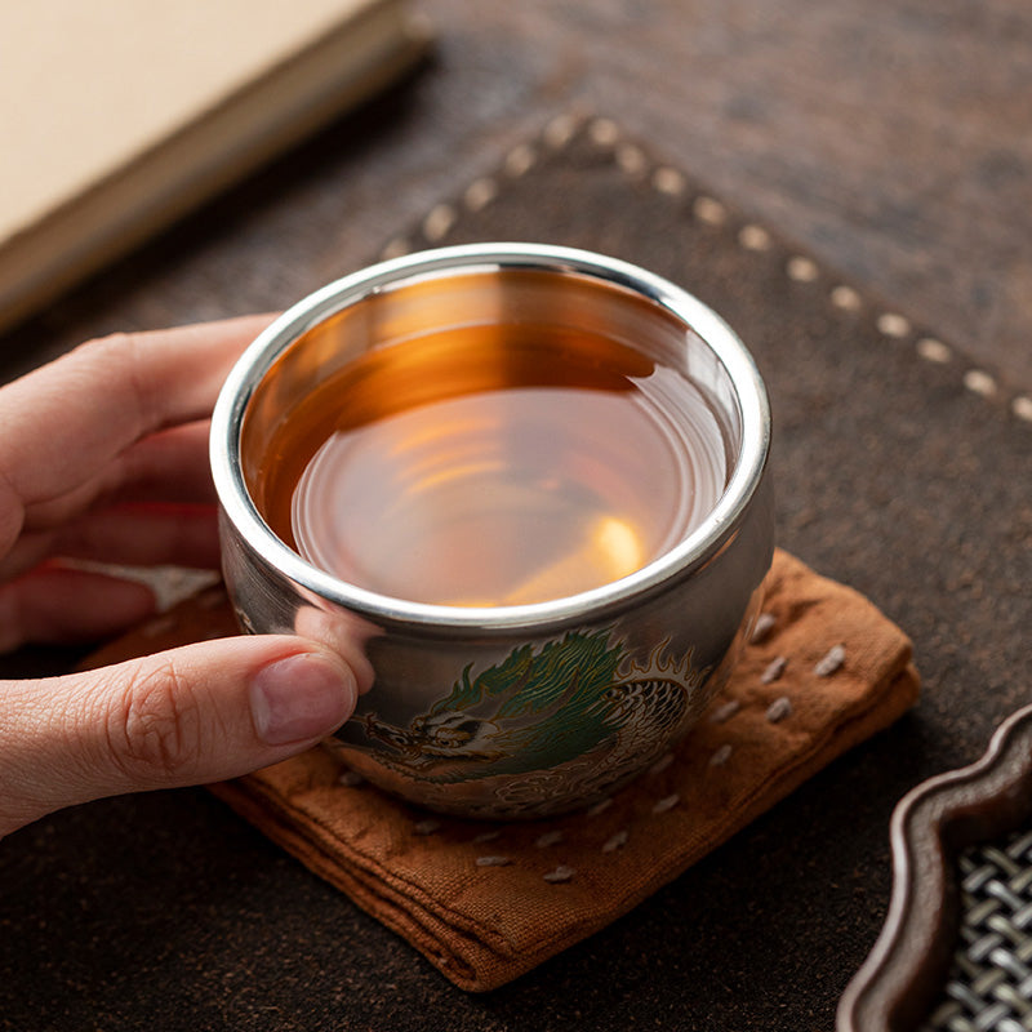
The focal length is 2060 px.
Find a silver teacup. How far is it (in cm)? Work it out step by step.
Position in the image: (510, 658)
Opposite edges: (421, 256), (583, 805)
Size in pixels = sqrt((583 - 421)**2 + (805 - 256)**2) = 572 px
Physical size ~ 7.1 cm
Distance = focal length * physical size / size in pixels = 2060 * 7.1 / 572 = 25.6 cm
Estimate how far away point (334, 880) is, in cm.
28.1
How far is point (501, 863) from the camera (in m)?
0.272
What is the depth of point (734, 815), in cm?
27.9
